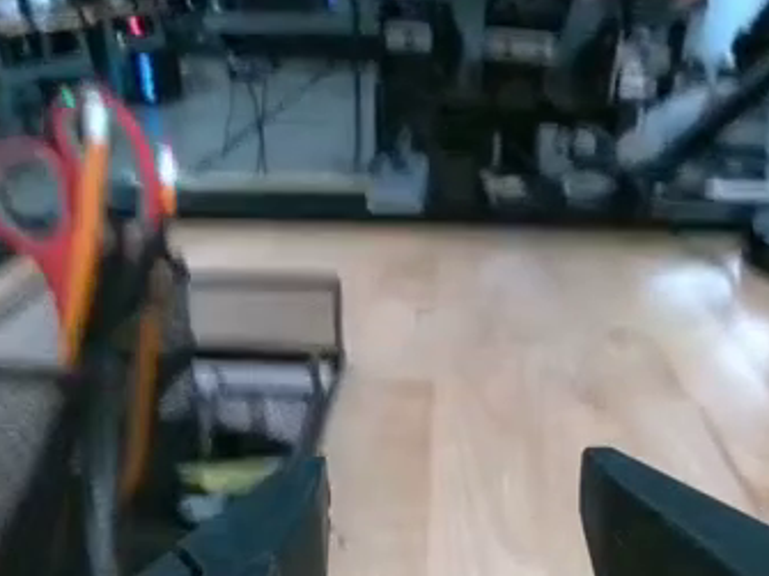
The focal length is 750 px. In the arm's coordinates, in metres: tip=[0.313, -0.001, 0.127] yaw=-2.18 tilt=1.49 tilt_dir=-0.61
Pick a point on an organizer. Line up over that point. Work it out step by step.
Organizer: at (120, 453)
Where the gripper would land: below the image
Gap right in the image ≈ -0.107 m
Gap up in the image ≈ 0.145 m
Image right, in the arm's axes = (cos(yaw), sin(yaw)) = (cos(-2.18), sin(-2.18)) = (-0.572, -0.820)
Image up, in the arm's axes = (-sin(yaw), cos(yaw)) = (0.820, -0.572)
Move = gap right × image right + gap up × image up = -0.107 × (-0.572, -0.820) + 0.145 × (0.820, -0.572) = (0.180, 0.005) m
New position = tip + move = (0.313, -0.001) + (0.180, 0.005) = (0.493, 0.004) m
Distance to move = √(0.180² + 0.005²) = 0.180 m
Lined up to begin with (within 0.02 m)? 0.180 ≥ 0.02, so no
